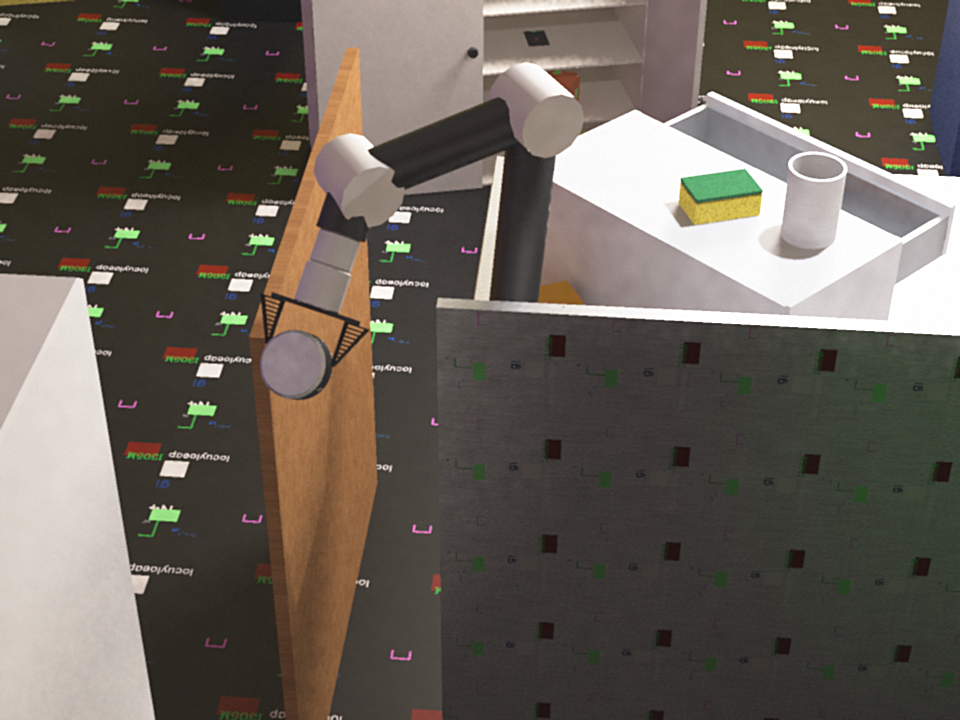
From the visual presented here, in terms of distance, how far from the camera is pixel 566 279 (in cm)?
245.7

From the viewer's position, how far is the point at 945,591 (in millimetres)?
2260

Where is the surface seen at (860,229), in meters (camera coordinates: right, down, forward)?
(0.515, -0.177, 2.288)

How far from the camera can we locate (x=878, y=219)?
2.464 meters

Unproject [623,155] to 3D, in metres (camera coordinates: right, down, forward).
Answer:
(0.208, -0.296, 2.448)

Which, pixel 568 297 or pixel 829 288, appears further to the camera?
pixel 568 297

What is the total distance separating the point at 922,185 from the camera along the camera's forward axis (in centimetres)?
280.0

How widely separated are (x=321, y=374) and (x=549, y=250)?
52.9cm

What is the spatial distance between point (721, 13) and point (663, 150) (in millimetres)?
2771

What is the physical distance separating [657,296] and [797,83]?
2584 mm

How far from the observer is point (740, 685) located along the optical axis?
7.874ft

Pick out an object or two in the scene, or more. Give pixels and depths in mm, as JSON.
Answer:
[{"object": "can", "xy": [296, 365], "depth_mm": 2064}]

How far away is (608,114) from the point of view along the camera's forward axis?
167.02 inches

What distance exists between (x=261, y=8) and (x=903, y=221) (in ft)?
9.812

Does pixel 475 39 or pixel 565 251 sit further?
pixel 475 39

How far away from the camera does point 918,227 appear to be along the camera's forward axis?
2.414 m

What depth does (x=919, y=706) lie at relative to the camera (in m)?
2.394

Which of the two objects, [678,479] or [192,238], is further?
[192,238]
